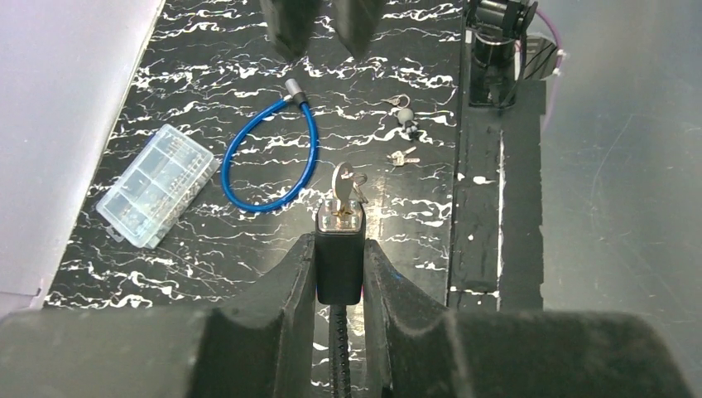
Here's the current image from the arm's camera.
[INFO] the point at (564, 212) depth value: 495 mm
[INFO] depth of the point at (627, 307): 440 mm
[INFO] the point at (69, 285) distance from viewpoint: 644 mm
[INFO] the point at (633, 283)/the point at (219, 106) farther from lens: the point at (219, 106)
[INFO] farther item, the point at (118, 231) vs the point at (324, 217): the point at (118, 231)
